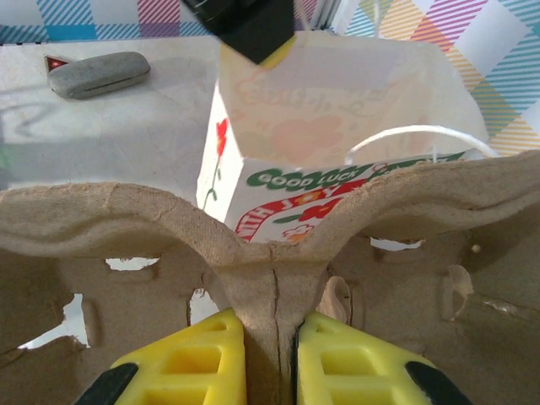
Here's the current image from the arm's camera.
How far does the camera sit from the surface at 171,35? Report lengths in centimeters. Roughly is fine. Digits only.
76

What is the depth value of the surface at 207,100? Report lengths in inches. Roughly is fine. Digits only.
24

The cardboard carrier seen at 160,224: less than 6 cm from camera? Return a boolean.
False

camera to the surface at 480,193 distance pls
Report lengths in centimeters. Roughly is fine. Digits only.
9

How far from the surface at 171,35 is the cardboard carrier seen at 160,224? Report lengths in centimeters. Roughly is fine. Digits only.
81

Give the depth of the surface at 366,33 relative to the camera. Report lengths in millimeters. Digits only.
771

